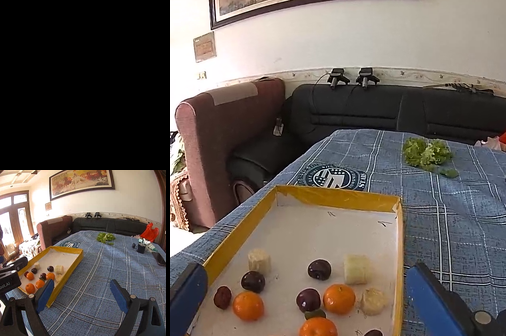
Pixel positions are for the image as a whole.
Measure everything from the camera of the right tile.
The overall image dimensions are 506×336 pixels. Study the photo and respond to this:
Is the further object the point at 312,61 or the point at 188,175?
the point at 312,61

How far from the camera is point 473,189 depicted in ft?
1.497

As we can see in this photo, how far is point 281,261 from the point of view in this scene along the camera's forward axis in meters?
0.311

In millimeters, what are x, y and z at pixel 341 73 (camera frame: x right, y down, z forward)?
(44, -709, 1748)

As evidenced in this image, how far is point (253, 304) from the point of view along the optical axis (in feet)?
0.716

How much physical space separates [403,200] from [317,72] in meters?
1.658

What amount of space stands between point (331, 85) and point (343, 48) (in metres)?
0.345

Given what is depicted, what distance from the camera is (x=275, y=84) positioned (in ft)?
5.978

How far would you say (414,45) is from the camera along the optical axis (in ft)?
5.175

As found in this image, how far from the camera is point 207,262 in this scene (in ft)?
0.811

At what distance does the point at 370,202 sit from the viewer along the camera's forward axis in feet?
1.362

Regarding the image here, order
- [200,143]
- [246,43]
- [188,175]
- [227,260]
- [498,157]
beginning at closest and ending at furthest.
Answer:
[227,260], [498,157], [200,143], [188,175], [246,43]

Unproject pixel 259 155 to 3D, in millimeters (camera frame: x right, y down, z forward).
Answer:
(-461, -78, 1397)

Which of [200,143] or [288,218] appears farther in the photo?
[200,143]

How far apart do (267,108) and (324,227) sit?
150.7cm

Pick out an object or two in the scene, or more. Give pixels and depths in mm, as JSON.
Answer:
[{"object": "yellow-rimmed tray", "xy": [336, 197], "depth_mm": 426}]

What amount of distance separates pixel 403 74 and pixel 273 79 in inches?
39.59

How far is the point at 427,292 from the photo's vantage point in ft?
0.278
